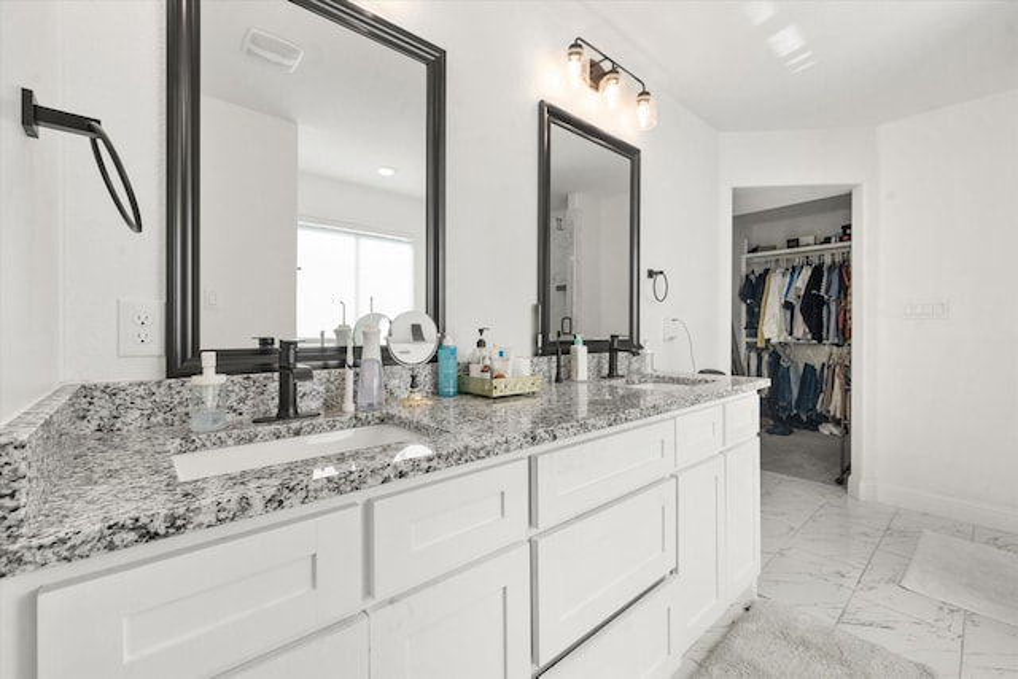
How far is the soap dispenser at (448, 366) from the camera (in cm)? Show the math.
Edges: (447, 335), (447, 397)
Physical size ≈ 19.8 cm
Apparent size = 397 - 335 = 62 px
Focal length ≈ 470 px
Depth = focal length * physical size / apparent size = 470 * 19.8 / 62 = 150.1 cm
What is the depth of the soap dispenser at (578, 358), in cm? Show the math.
Edges: (578, 334), (578, 382)
Physical size ≈ 19.7 cm
Apparent size = 382 - 334 = 48 px
Depth = focal length * physical size / apparent size = 470 * 19.7 / 48 = 192.9 cm
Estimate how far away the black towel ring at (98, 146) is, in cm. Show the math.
Edges: (21, 88), (140, 233)
Physical size ≈ 28.7 cm
Apparent size = sqrt((140 - 21)^2 + (233 - 88)^2) = 188 px
Depth = focal length * physical size / apparent size = 470 * 28.7 / 188 = 71.8 cm
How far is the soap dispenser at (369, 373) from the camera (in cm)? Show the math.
Edges: (370, 326), (369, 410)
Physical size ≈ 22.4 cm
Apparent size = sqrt((370 - 369)^2 + (410 - 326)^2) = 84 px
Depth = focal length * physical size / apparent size = 470 * 22.4 / 84 = 125.3 cm
